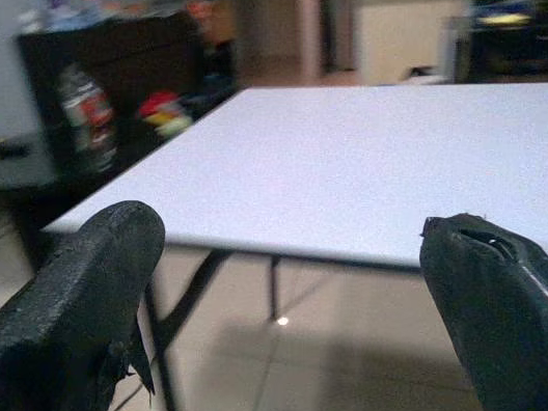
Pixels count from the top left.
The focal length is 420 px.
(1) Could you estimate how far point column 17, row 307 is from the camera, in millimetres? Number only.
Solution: 57
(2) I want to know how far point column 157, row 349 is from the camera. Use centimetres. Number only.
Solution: 61.4
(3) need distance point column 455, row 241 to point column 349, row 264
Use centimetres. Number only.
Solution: 30.0
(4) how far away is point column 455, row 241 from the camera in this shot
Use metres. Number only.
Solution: 0.083
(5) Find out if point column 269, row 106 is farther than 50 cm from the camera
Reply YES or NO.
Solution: YES.
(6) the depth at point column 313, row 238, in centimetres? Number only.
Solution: 40.3
